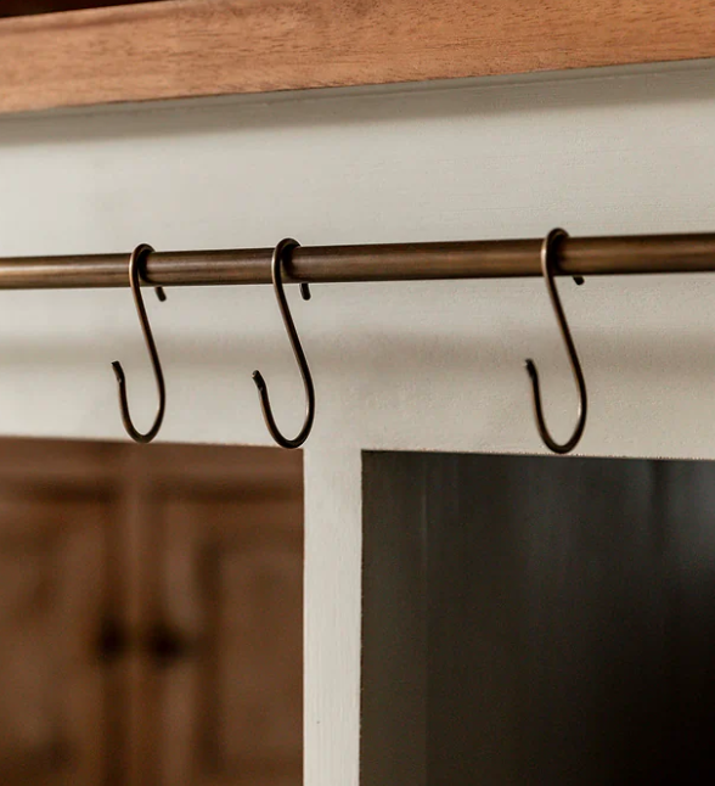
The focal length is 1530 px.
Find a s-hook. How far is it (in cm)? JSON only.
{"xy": [570, 351], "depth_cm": 56.7}
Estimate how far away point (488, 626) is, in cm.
75.5
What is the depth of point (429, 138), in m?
0.650
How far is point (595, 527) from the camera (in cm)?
74.8
